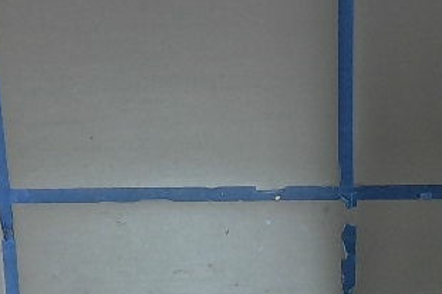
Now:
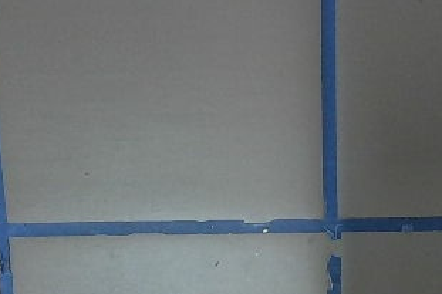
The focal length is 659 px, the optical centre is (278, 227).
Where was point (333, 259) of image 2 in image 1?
[348, 228]
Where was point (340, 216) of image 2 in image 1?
[355, 183]
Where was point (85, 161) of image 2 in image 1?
[90, 124]
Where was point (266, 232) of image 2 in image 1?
[278, 199]
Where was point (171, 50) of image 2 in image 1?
[179, 7]
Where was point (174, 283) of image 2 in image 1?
[182, 252]
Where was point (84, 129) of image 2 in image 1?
[89, 91]
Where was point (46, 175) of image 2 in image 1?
[49, 139]
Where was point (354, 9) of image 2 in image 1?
out of view
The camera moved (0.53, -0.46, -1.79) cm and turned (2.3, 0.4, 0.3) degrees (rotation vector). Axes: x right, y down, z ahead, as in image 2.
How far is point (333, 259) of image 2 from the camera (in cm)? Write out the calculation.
Match in image 1: (348, 228)
Lens distortion: small
Without the rotation = (348, 228) rotated by (-2.3, -0.4, -0.3) degrees = (343, 254)
Shift in x = 343 − 333 = 10 px
Pixels from centre = 343 − 278 = 65 px
Depth = (focal length × move right − pixels from centre × move ahead) / shift = (659 × 0.53 − 65 × (-1.79)) / 10 = (349.27 − (-116.35)) / 10 = 465.62 / 10 = 46.6 cm
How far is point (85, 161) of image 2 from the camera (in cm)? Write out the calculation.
Match in image 1: (90, 124)
Lens distortion: small
Without the rotation = (90, 124) rotated by (-2.3, -0.4, -0.3) degrees = (86, 152)
Shift in y = 152 − 161 = -9 px, too small to triangulate
Estimated depth ≈ 46.8 cm
